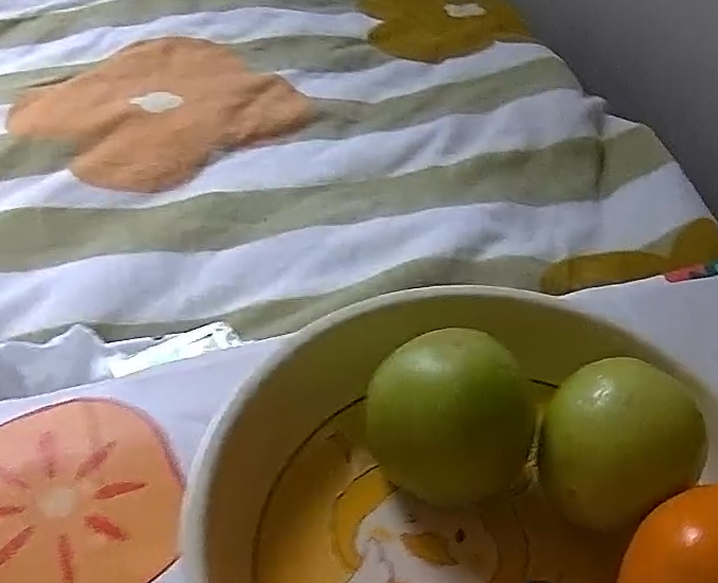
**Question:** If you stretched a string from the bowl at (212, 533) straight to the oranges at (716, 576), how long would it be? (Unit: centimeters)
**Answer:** About 13.8 cm apart.

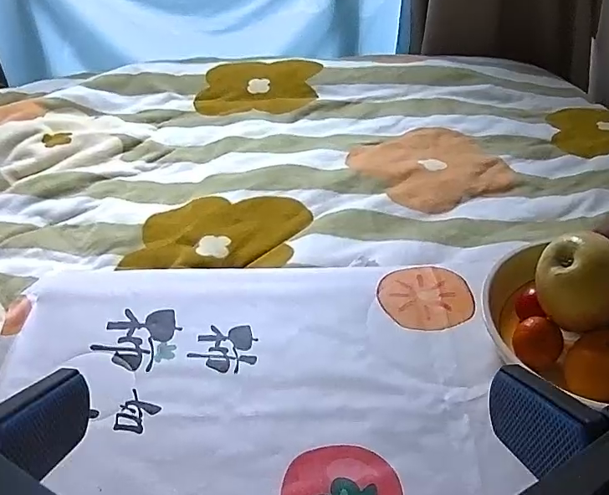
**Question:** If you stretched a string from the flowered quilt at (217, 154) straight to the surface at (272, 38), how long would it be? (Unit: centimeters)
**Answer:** About 72.9 cm apart.

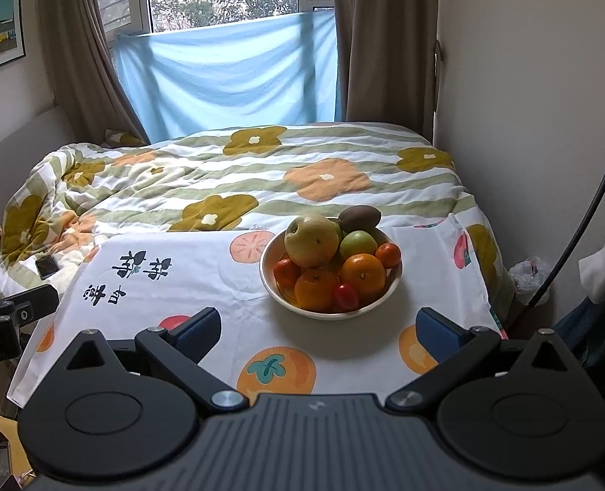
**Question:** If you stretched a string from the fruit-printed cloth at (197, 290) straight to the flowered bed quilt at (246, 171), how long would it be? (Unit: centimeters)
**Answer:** About 74.6 cm apart.

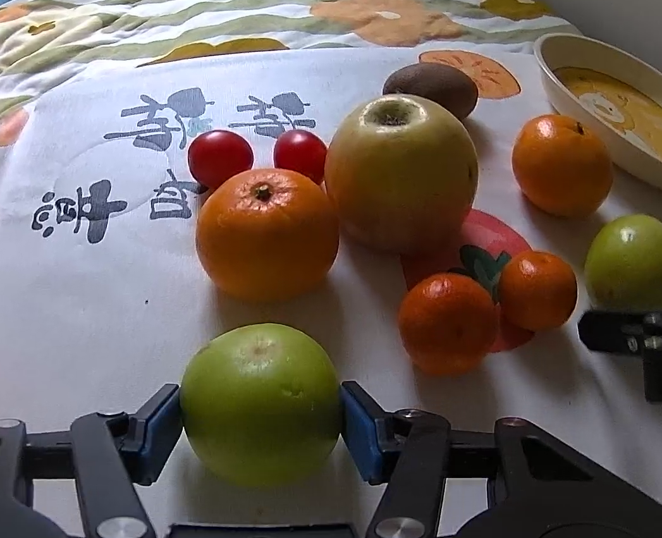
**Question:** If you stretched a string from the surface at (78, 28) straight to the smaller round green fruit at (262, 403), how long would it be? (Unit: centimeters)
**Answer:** About 97.7 cm apart.

